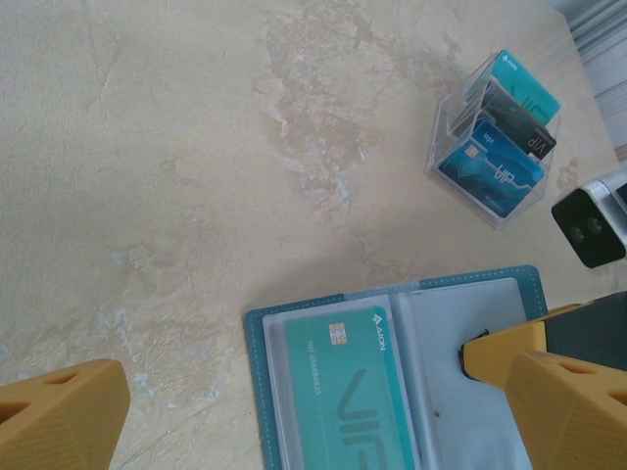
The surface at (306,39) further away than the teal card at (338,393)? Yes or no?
Yes.
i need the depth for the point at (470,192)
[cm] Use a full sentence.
The camera sees the point at (470,192) at a depth of 35.5cm.
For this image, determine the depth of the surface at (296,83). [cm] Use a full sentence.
The surface at (296,83) sits 29.6cm from the camera.
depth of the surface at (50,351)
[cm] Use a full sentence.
The range from the camera to the surface at (50,351) is 17.0cm.
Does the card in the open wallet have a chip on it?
Yes, it does.
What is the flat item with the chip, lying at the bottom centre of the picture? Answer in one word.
Card
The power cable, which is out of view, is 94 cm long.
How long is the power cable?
The power cable is 94 cm long.
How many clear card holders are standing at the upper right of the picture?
There is one clear card holder.
